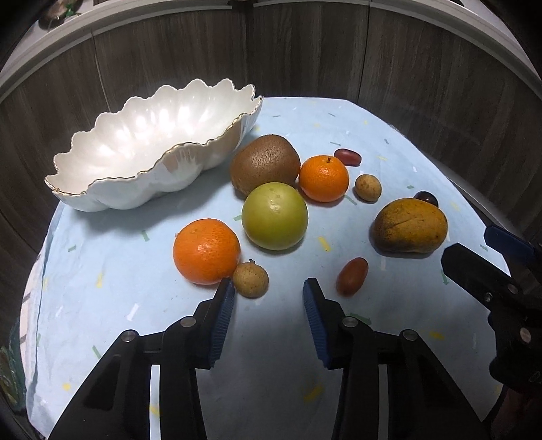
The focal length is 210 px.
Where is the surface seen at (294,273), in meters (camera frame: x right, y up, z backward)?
(0.018, -0.031, -0.144)

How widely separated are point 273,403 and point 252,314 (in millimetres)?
60

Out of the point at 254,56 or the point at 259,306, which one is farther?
the point at 254,56

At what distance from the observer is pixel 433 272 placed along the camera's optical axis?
0.136m

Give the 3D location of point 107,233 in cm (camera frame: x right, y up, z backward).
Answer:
(-16.3, -0.3, -16.5)

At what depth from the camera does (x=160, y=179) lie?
0.140 m

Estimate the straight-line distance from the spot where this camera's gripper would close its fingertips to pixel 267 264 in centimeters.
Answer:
2.1

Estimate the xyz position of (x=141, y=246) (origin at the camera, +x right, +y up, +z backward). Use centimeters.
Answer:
(-11.1, -1.4, -15.8)

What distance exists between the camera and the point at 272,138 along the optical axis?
0.172 m

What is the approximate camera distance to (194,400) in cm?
3.8

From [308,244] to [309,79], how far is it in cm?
50.2

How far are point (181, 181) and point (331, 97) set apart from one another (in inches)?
18.60

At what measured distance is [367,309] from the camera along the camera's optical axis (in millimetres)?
124

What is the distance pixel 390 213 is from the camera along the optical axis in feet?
0.472

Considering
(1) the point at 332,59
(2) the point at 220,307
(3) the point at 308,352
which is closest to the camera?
(2) the point at 220,307

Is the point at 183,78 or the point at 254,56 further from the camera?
the point at 254,56

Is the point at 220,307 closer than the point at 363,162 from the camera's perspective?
Yes

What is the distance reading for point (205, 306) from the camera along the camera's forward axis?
8.6 cm

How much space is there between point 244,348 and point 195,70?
0.631m

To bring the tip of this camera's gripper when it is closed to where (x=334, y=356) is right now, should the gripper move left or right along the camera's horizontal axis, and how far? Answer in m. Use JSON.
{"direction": "right", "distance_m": 0.024}

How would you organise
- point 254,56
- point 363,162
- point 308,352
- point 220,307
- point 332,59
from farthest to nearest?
point 254,56 → point 332,59 → point 363,162 → point 308,352 → point 220,307

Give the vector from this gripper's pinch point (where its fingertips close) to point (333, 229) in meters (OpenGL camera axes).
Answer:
(0.054, 0.036, -0.037)

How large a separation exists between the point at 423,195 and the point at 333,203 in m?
0.097

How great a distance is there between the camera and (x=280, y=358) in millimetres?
107

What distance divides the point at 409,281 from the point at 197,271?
15.6 cm

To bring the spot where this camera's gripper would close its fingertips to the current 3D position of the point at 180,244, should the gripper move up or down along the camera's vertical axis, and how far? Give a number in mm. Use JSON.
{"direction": "up", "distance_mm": 26}

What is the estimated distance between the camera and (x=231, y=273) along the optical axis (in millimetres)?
130
